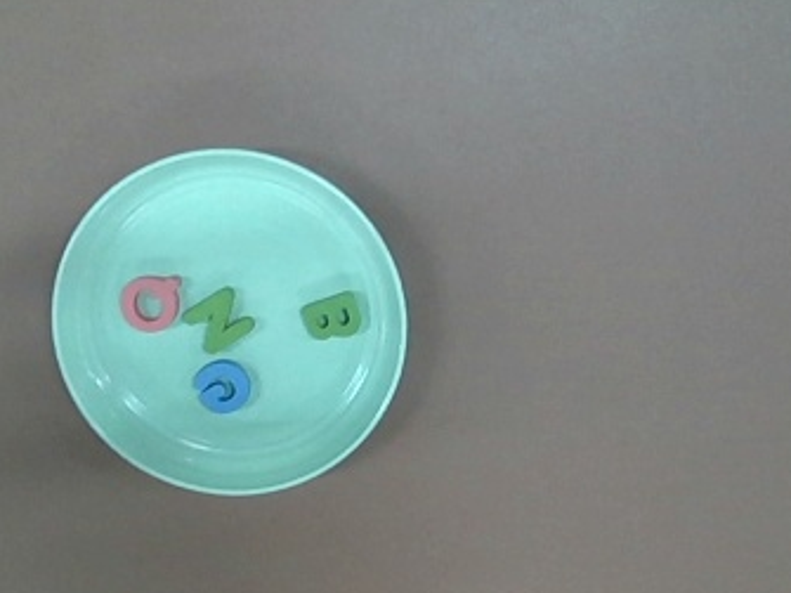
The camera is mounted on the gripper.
With the gripper opened to 10 centimetres, will the mint green plate fit between the fingers? Yes or no? -> No
Distance of the mint green plate from the lens (centimeters)? -> 53 centimetres
